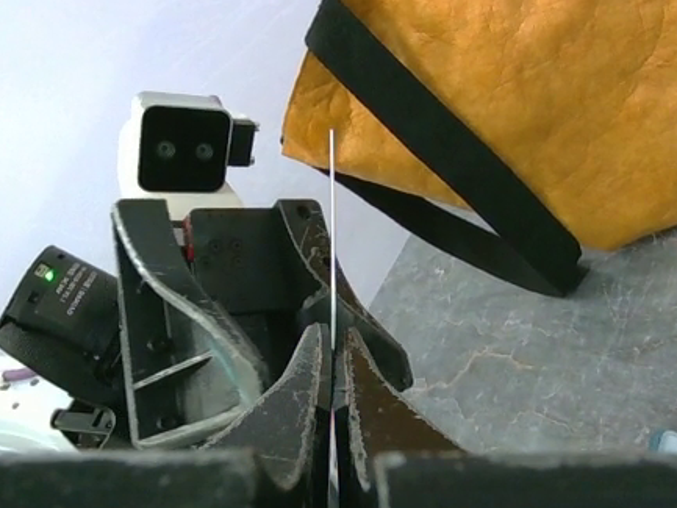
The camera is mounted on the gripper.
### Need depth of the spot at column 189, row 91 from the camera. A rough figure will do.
76 centimetres

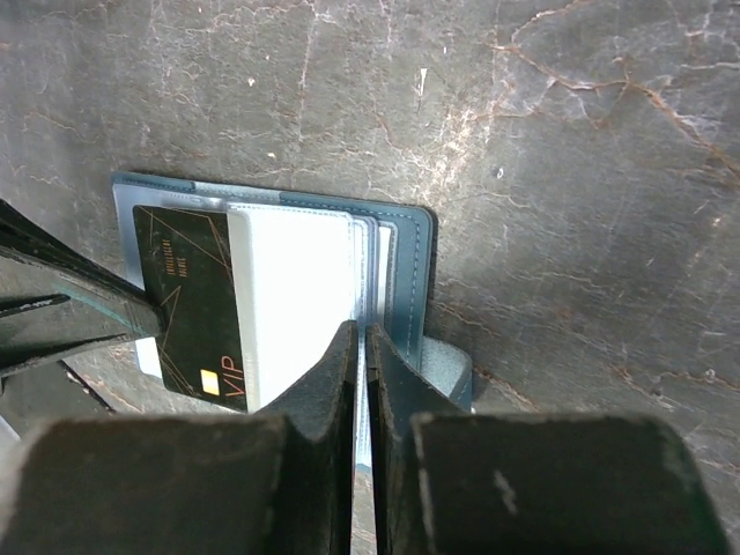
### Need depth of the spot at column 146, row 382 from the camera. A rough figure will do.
25 centimetres

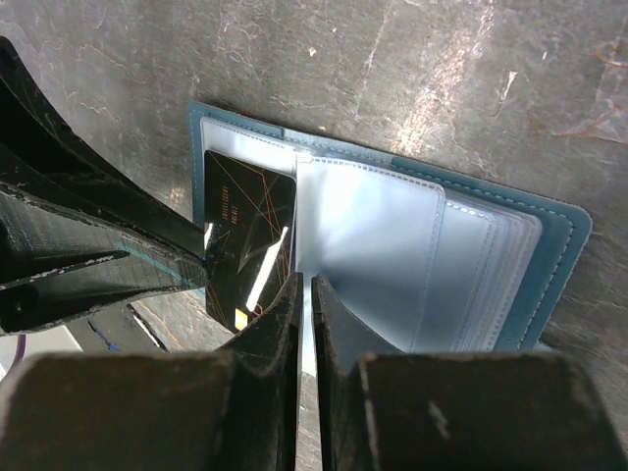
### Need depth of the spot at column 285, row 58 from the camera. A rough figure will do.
14 centimetres

